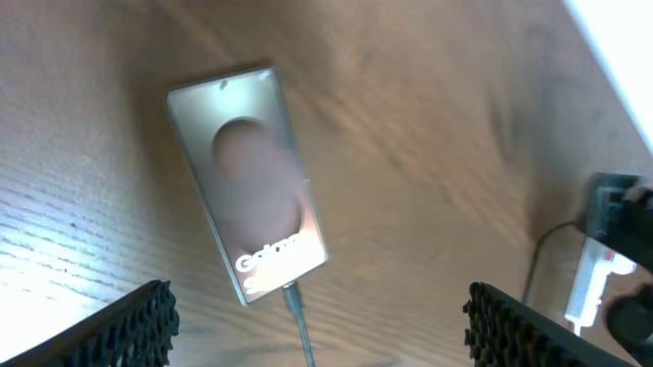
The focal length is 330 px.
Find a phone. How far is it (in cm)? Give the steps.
Location: (228, 113)
Opposite edges: (217, 78), (281, 286)
Apparent size = sqrt((281 - 217)^2 + (286 - 78)^2) = 218 px
Actual size ≈ 15.9 cm
Depth = focal length * actual size / apparent size = 330 * 15.9 / 218 = 24.1 cm
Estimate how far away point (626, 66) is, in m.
0.546
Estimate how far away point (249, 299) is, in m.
0.249
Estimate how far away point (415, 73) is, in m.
0.326
